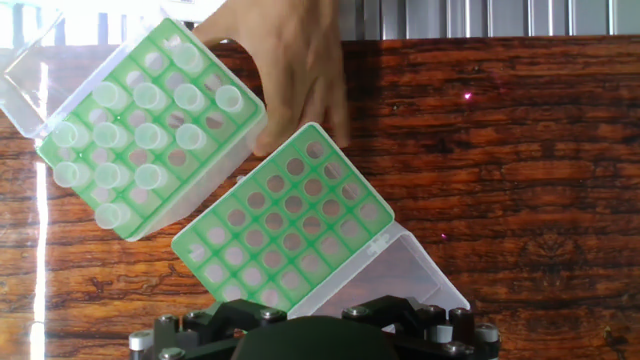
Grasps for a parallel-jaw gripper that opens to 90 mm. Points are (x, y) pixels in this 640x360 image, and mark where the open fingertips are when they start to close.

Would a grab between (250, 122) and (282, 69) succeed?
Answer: No

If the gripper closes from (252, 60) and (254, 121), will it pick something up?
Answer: No

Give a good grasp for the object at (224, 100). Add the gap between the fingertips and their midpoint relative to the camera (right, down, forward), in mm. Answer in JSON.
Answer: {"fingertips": [[213, 125], [249, 74]], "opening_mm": 37, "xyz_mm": [-54, -45, 268]}

